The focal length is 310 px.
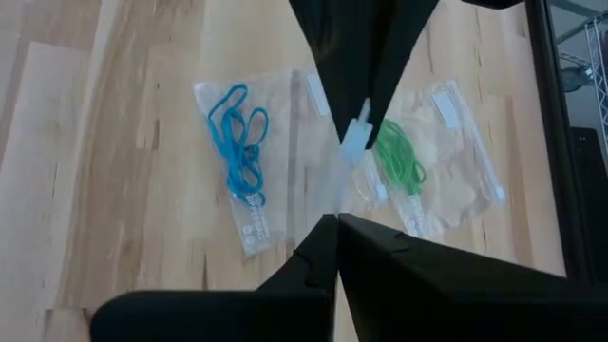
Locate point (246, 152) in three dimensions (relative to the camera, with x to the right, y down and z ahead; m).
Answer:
(-0.055, -0.019, 0.286)

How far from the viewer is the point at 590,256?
1.227 feet

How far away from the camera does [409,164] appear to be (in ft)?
1.096

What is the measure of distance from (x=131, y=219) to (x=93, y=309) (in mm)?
69

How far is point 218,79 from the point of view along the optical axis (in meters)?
0.293

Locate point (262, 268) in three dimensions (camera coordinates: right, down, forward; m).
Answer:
(-0.038, 0.084, 0.271)

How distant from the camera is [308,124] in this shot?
1.022 feet

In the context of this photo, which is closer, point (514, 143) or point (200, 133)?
point (200, 133)

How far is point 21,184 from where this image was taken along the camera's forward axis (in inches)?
9.02

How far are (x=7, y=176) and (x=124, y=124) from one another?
87 mm

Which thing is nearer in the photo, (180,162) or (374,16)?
(374,16)

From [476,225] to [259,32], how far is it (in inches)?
12.57

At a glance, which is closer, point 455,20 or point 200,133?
point 200,133

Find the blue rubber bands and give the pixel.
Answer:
[237, 133]

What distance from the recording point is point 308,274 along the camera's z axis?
63 mm

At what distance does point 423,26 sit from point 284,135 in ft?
0.670

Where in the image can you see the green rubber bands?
(399, 156)

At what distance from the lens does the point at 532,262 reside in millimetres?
367

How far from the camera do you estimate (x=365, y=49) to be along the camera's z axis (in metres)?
0.106
